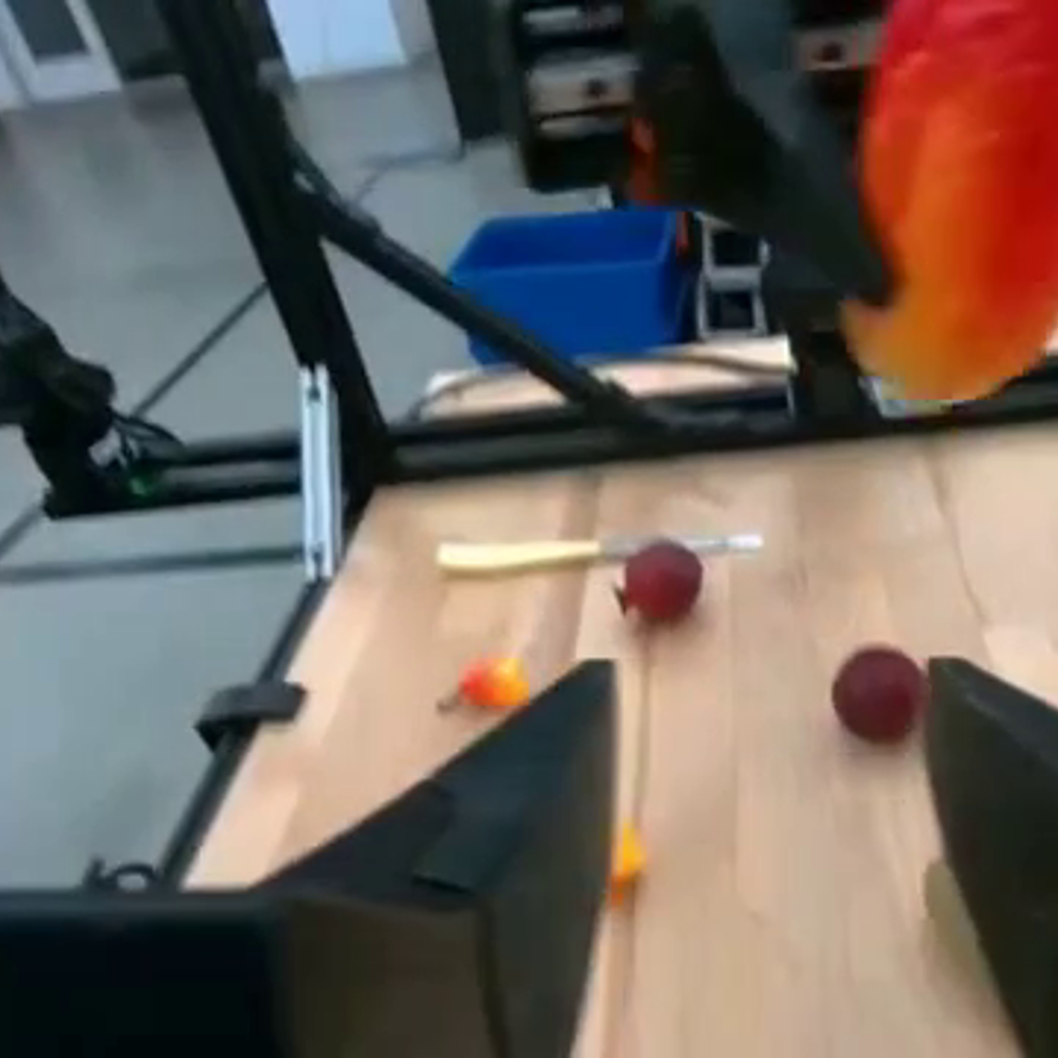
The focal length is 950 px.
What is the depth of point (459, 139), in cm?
427.1
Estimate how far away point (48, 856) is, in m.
1.50
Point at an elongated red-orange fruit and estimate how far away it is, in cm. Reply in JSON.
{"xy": [1012, 77], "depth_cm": 16.1}
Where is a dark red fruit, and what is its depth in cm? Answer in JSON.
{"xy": [883, 689], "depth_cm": 46.3}
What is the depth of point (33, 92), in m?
5.12
